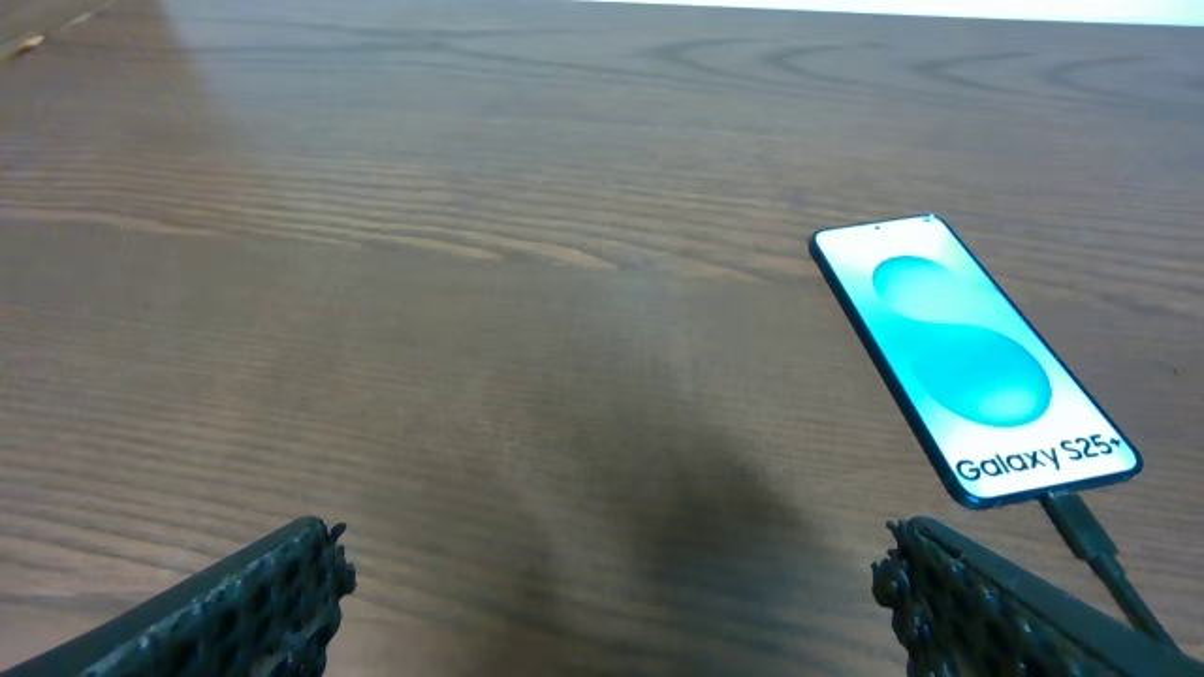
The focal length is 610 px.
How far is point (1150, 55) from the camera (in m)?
0.464
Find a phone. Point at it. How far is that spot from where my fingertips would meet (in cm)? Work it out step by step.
Where the fingertips would meet: at (600, 556), depth ≈ 9.5 cm
Phone: at (1013, 429), depth ≈ 23.9 cm
Forward = object depth - fingertip depth = 23.9 - 9.5 = 14.4 cm
Right of the fingertips ≈ 16.2 cm
Down from the fingertips ≈ 0.2 cm
Distance = sqrt(forward^2 + right^2 + down^2) = sqrt(14.4^2 + 16.2^2 + 0.2^2) = 21.7 cm
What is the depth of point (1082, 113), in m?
0.409
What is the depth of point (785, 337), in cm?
28.3
